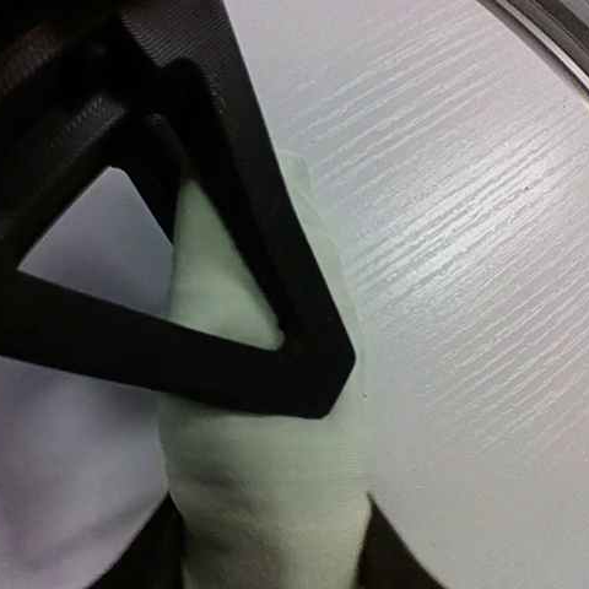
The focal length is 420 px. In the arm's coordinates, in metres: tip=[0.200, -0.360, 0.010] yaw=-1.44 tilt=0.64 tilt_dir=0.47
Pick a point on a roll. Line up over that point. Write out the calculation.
Roll: pixel (266, 492)
Where the gripper would land: (265, 503)
Error right in the image ≈ 0.007 m
Error up in the image ≈ 0.012 m
Image right, in the arm's axes = (cos(yaw), sin(yaw)) = (cos(-1.44), sin(-1.44)) = (0.130, -0.991)
Image up, in the arm's axes = (-sin(yaw), cos(yaw)) = (0.991, 0.130)
Move = error right · image right + error up · image up = 0.007 · (0.130, -0.991) + 0.012 · (0.991, 0.130) = (0.013, -0.005) m
Goal = tip + move = (0.200, -0.360) + (0.013, -0.005) = (0.213, -0.365) m
Distance to move = √(0.013² + (-0.005)²) = 0.014 m
Lined up already (within 0.02 m)? 0.014 < 0.02, so yes
